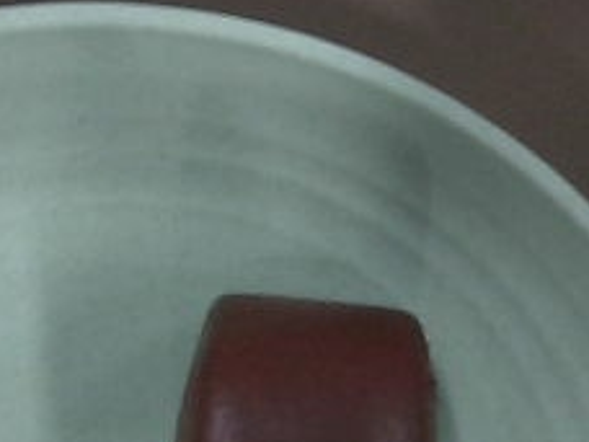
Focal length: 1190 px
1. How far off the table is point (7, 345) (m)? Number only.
0.000
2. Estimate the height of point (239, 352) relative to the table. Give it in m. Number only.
0.033
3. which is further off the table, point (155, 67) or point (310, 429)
point (310, 429)
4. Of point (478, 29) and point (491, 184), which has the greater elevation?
point (491, 184)
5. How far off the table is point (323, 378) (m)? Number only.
0.036
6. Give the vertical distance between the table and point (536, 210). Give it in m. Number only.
0.022
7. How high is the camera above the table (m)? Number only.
0.195
